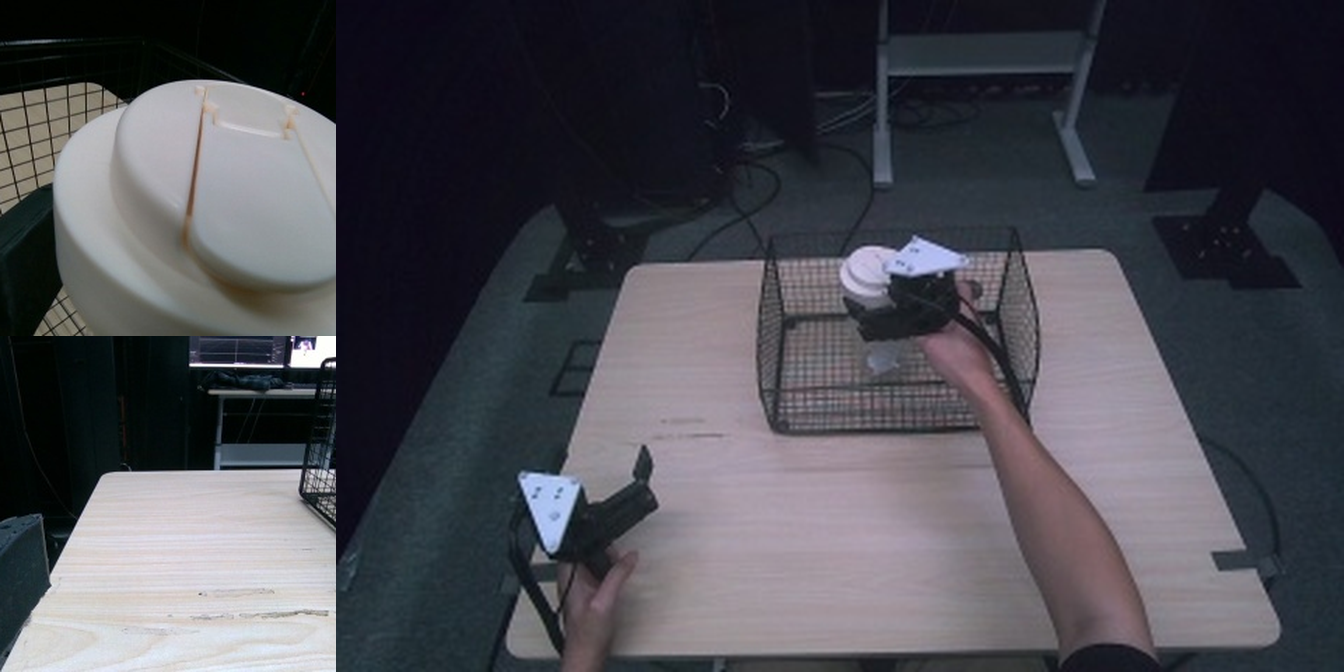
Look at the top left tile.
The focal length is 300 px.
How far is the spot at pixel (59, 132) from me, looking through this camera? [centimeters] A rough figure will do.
39 centimeters
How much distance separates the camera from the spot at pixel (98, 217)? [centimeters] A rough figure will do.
6 centimeters
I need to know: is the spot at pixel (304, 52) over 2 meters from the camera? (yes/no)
no
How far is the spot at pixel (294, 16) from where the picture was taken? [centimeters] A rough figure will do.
120 centimeters
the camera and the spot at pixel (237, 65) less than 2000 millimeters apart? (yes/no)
yes
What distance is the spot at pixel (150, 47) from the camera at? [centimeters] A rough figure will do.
21 centimeters
